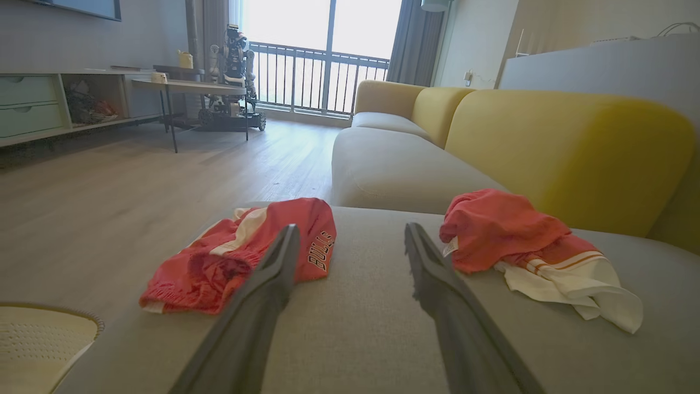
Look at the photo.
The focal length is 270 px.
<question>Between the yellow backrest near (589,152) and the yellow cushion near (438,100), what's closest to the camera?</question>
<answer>Of the yellow backrest near (589,152) and the yellow cushion near (438,100), the one in front from the camera's view is the yellow backrest.</answer>
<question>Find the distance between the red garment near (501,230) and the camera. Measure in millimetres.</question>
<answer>The estimated depth of the red garment near (501,230) from the camera is 355 millimetres.</answer>
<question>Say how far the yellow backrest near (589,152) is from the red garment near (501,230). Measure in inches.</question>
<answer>The straight-line distance between the yellow backrest near (589,152) and the red garment near (501,230) is 23.1 inches.</answer>
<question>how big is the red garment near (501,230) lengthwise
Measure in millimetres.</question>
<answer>The longest visible dimension of the red garment near (501,230) is 172 millimetres.</answer>
